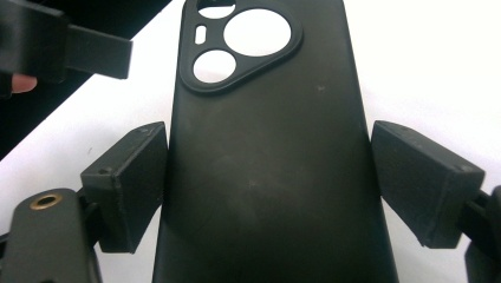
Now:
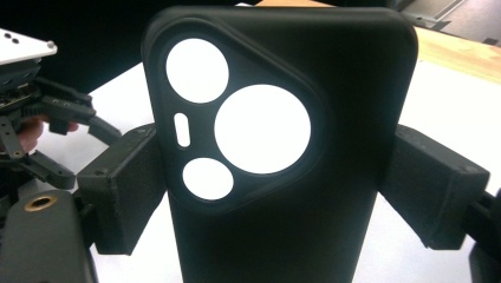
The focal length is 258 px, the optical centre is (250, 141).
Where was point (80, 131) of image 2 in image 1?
[42, 166]
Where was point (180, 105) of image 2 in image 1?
moved
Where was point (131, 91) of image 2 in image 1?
[97, 99]
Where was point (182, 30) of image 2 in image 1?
moved
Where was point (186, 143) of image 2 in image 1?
moved
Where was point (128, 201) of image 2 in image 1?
on the gripper
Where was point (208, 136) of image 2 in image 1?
moved
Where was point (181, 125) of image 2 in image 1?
moved
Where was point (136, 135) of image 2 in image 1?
on the gripper
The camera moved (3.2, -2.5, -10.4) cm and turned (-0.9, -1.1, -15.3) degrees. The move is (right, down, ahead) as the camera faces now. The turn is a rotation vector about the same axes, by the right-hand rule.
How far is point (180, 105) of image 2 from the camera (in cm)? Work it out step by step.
Same point in image 1: it moved, so can't triangulate
Depth by eye ≈ 7.6 cm
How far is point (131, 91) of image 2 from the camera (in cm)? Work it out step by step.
Same point in image 1: (97, 99)
Lens distortion: small
Corrected for the turn = (97, 99) rotated by (0.9, 1.1, 15.3) degrees = (120, 57)
Shift in y = 57 − 91 = -34 px
Pixels from centre = 57 − 141 = -84 px
Depth = (focal length × move down − pixels from centre × move ahead) ÷ shift = (258 × (-2.5) − (-84) × (-10.4)) ÷ (-34) = (-645 − 873.6) ÷ (-34) = -1518.6 ÷ (-34) = 44.7 cm
